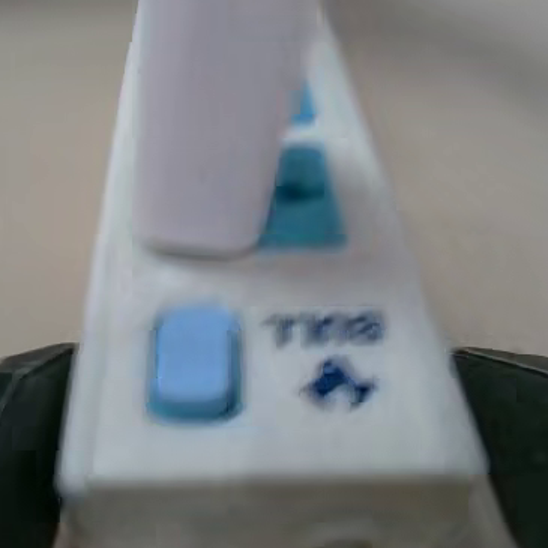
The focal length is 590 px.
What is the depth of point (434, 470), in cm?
7.4
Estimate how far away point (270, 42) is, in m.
0.071
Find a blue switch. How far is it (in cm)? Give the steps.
Location: (194, 365)
Endpoints: (147, 361), (239, 361)
Span in pixels = 239 - 147 = 92 px
Actual span ≈ 1.3 cm
Depth = focal length · actual span / span in pixels = 590 · 1.3 / 92 = 8.3 cm
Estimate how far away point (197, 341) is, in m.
0.083
